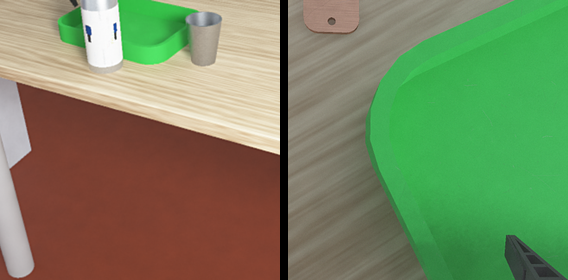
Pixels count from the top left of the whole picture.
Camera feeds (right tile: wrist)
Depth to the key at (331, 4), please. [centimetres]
16.8
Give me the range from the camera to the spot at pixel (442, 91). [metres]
0.180
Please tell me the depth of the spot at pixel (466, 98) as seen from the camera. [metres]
0.183
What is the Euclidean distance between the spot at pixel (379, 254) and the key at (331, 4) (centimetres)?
12.8
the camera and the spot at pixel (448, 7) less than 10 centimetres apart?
Nope.
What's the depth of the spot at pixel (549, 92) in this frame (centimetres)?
19.4
